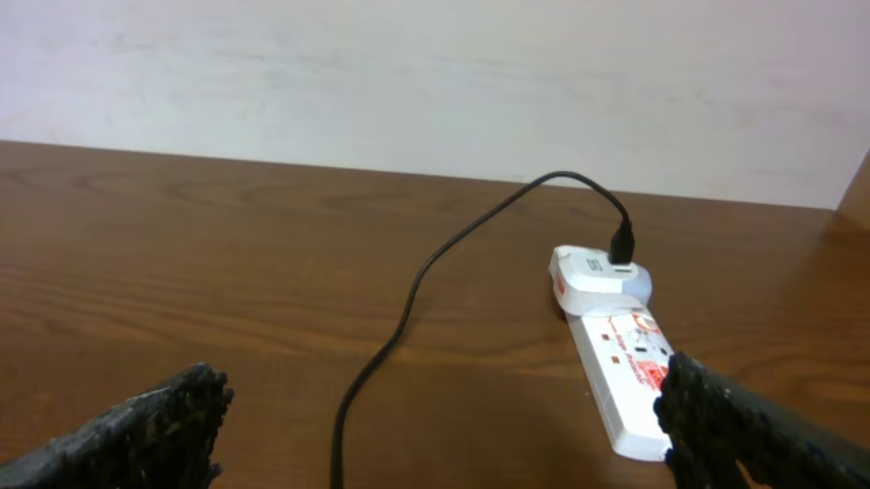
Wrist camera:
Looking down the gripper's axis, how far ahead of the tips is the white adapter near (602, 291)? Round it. 21 cm.
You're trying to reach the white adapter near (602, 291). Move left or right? Right, that's it.
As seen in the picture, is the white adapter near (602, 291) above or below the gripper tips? The white adapter near (602, 291) appears above the gripper tips in the picture.
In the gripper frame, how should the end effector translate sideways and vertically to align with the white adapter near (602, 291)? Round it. You'd move 13 cm right and 10 cm down.
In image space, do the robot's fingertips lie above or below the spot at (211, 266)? In the photo, the robot's fingertips are below the spot at (211, 266).
